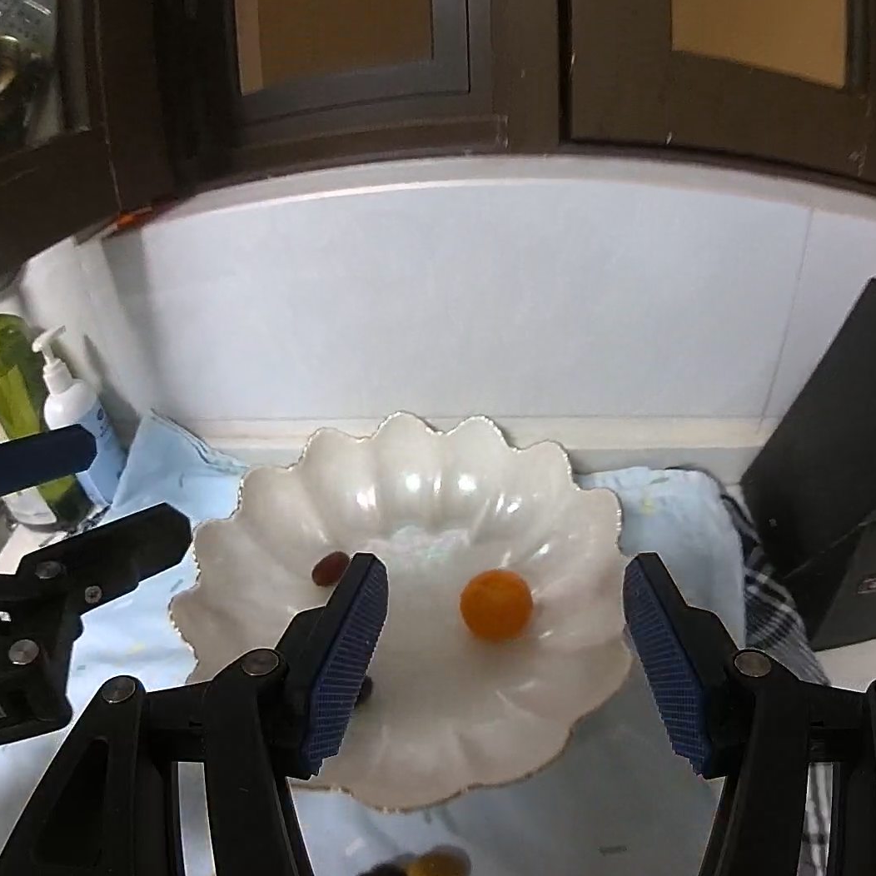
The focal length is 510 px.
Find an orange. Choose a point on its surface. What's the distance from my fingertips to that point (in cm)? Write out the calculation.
Where the fingertips would meet: at (509, 565), depth ≈ 12.9 cm
Orange: at (495, 600), depth ≈ 28.9 cm
Forward = object depth - fingertip depth = 28.9 - 12.9 = 16.0 cm
Right of the fingertips ≈ -0.7 cm
Down from the fingertips ≈ 6.7 cm
Straight-line distance = sqrt(forward^2 + right^2 + down^2) = sqrt(16.0^2 + (-0.7)^2 + 6.7^2) = 17.4 cm
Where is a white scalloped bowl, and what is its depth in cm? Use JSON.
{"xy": [458, 713], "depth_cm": 25.8}
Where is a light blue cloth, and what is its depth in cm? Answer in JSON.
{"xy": [574, 848], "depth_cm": 19.3}
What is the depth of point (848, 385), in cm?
23.9
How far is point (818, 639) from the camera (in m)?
0.272
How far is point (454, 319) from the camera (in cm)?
35.3
